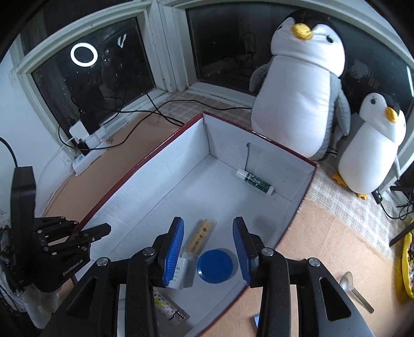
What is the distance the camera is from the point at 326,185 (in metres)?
0.260

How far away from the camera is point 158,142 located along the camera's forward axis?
0.369 meters

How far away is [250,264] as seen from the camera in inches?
2.70

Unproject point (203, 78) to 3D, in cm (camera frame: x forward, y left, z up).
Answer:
(49.0, 1.6, 36.6)

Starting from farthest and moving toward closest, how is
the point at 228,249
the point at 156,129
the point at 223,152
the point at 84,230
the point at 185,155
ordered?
the point at 156,129 → the point at 223,152 → the point at 185,155 → the point at 228,249 → the point at 84,230

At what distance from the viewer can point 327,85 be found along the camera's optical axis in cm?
16.2

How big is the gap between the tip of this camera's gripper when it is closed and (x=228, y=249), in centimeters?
11.8

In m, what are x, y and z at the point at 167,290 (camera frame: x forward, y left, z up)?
(0.192, 0.060, -0.164)

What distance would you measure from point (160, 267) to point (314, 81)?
0.939 ft

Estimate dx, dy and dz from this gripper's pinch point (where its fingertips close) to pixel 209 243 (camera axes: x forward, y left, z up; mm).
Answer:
(100, -1, -60)

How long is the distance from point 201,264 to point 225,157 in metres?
0.190

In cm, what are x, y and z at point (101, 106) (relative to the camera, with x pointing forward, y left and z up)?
(39.7, 35.2, 24.2)

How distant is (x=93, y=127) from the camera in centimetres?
34.5

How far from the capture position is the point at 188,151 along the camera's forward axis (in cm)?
26.7

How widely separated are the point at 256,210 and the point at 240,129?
0.427 feet

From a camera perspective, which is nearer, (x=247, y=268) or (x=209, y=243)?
(x=247, y=268)

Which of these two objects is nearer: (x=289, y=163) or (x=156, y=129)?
(x=289, y=163)

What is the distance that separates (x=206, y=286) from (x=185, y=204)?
140 millimetres

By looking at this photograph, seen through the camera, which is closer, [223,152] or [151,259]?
[151,259]

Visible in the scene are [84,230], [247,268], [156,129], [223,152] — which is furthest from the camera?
[156,129]

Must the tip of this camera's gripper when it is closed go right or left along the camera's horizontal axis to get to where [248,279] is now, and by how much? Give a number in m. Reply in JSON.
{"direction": "right", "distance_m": 0.019}

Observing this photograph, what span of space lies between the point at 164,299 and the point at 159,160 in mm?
205

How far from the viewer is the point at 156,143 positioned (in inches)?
14.48

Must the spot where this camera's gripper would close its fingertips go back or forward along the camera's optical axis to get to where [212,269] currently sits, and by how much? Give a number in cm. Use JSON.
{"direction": "forward", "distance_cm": 6.7}

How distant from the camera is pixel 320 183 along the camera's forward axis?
264 millimetres

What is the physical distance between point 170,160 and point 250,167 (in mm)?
133

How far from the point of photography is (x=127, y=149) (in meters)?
0.372
